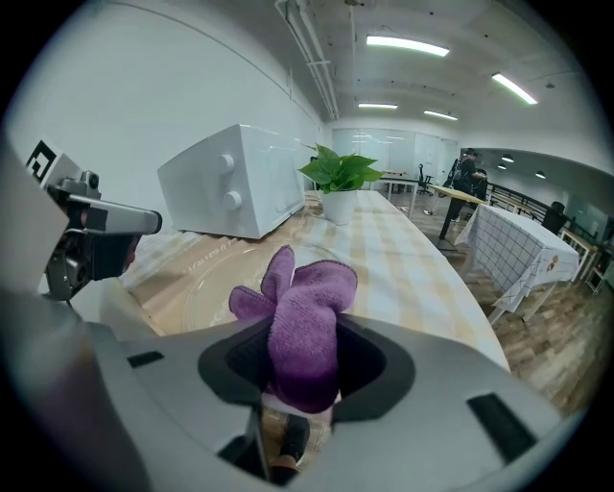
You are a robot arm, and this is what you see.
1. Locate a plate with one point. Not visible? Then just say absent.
(216, 287)
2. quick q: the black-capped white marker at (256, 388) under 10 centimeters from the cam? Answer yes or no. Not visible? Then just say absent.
absent
